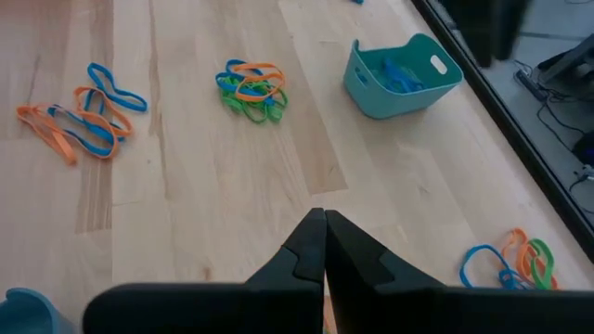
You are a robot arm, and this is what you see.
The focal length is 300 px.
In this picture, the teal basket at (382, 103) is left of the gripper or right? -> Right.
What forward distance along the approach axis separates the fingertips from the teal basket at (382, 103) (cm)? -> 28.2 cm.
